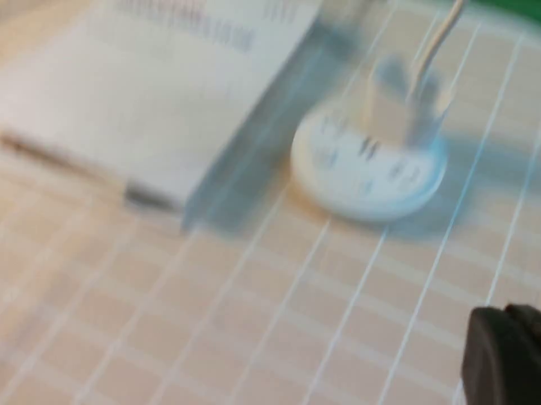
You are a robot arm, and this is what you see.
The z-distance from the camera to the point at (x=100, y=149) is 411 millimetres.
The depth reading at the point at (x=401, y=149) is 408 millimetres.
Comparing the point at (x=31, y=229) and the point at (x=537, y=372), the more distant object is the point at (x=31, y=229).
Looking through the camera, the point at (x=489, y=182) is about 427 millimetres away.
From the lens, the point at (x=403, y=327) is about 376 millimetres away.
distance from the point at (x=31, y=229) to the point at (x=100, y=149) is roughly 84 millimetres
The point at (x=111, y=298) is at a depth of 395 millimetres.
